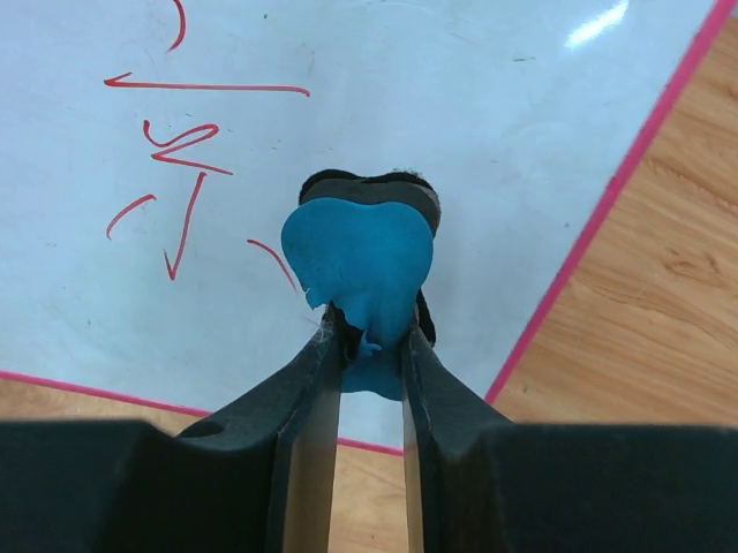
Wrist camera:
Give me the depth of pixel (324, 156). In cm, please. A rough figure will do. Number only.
17
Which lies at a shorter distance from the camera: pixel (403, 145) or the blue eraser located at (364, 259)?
blue eraser located at (364, 259)
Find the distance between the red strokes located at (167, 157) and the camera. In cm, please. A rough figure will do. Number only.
18
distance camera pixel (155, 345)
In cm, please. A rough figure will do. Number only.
24
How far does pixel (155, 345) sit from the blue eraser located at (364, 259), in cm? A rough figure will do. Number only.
16
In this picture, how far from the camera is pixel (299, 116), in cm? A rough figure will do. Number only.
17
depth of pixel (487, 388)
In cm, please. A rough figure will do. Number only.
23
